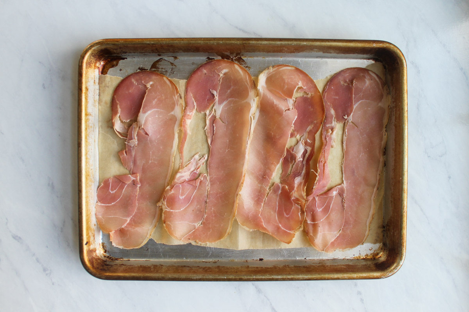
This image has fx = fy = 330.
Could you estimate how far the parchment paper is from the camera in mm?

339 millimetres.

Where along the depth axis is the prosciutto slice at pixel x=358, y=163, counting from the camera in mm?

335 millimetres.

Depth reading at the point at x=178, y=207 in mm?

330 millimetres.

Work out how far the point at x=459, y=169 is from the camera's viewpoint. Measure in mm.

347 millimetres.

In this picture, how far from the camera is the metal baking sheet at pixel x=224, y=258 in mm?

338 millimetres.

From the camera, how far is the point at x=42, y=7 in mm?

344 millimetres.

The point at x=73, y=220 is less than 200 millimetres from camera, true?

No.

